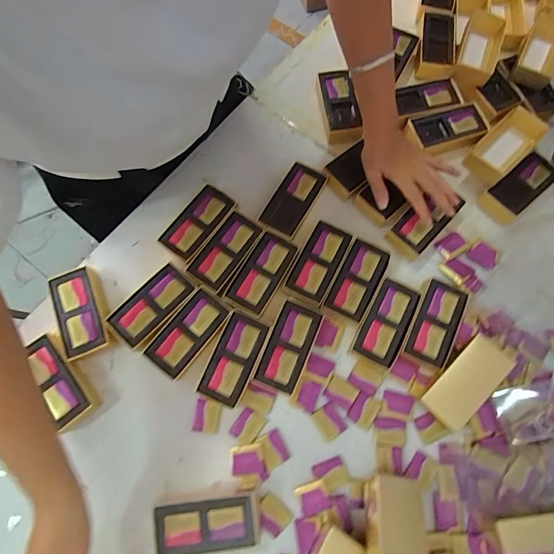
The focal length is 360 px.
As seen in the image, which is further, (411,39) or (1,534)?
(411,39)

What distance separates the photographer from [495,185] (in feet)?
1.682

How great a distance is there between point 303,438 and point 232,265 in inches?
9.58

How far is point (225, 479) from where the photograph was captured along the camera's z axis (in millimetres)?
439

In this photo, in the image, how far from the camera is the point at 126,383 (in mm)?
480

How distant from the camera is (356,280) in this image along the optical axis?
19.04 inches

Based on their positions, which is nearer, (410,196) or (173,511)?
(173,511)

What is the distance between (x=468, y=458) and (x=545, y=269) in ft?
0.957

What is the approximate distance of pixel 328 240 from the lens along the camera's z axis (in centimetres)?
49.5

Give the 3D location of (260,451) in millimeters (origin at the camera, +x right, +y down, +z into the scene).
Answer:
(-20, 217, 443)

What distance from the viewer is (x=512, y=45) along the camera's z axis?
623 millimetres

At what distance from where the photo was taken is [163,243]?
497 millimetres

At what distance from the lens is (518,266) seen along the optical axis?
1.690 ft

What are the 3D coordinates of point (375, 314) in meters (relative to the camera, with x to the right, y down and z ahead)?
(0.130, 0.049, 0.470)

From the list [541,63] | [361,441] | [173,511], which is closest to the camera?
[173,511]

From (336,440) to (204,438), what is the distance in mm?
170

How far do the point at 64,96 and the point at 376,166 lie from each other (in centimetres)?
37.4

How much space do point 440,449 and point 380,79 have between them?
0.479m

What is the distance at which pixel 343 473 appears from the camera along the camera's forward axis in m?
0.439

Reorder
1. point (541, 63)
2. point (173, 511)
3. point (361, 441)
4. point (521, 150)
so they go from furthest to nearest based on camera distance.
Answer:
point (541, 63), point (521, 150), point (361, 441), point (173, 511)

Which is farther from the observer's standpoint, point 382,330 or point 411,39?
point 411,39

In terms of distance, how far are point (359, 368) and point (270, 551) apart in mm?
241

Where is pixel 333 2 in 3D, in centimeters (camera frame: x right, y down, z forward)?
(6.4, -30.9, 39.9)
